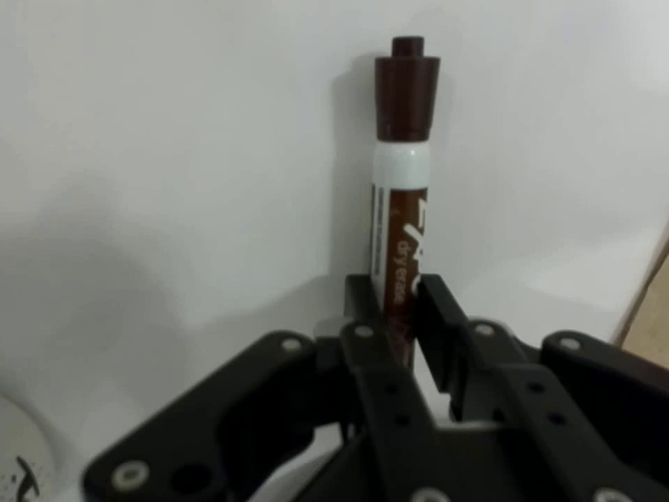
The estimated depth of the dark brown cap at (405, 98) from the camera is 0.15m.
As the crow flies, the dark brown cap at (405, 98) to the marker at (403, 163) is 0.02m.
The marker at (403, 163) sits 0.15m from the camera.
